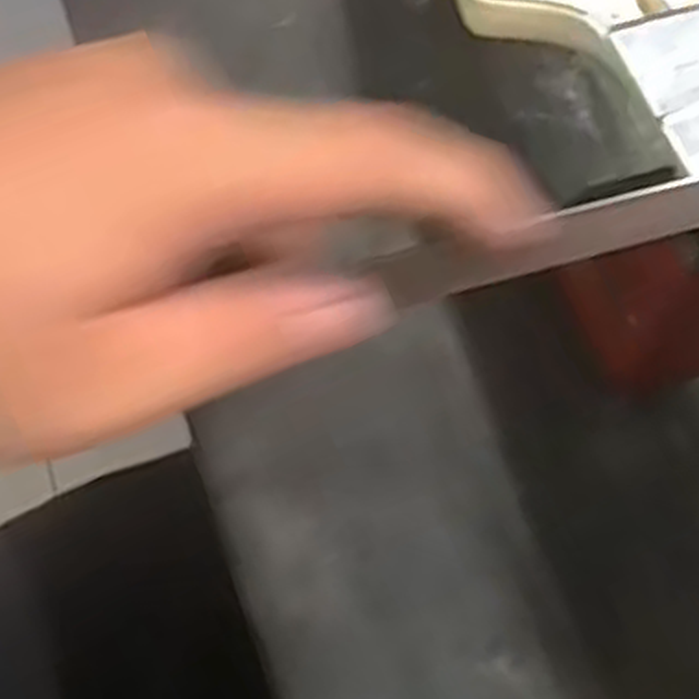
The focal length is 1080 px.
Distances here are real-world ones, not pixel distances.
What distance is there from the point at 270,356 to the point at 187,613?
11.25 inches

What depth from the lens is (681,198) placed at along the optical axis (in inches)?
10.02

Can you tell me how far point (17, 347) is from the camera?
0.204 m

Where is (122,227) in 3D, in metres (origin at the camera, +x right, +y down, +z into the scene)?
(-0.040, -0.022, 0.199)

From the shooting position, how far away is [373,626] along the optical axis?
1.083ft

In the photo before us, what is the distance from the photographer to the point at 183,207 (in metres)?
0.202

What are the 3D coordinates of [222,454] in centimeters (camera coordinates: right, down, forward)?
(-4.0, 3.3, 35.6)

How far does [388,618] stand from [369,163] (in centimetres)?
16.6

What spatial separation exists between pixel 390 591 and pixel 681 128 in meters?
0.162

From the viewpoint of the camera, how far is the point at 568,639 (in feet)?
1.082

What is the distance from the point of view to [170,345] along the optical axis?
22.0 centimetres

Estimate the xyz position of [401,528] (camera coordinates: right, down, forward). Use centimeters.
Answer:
(1.7, 5.6, 34.3)

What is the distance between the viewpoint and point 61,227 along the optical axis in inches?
7.71

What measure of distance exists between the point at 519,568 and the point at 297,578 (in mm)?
68

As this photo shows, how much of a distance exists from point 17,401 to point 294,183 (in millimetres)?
65

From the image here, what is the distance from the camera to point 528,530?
0.346 meters

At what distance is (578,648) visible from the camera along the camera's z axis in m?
0.328
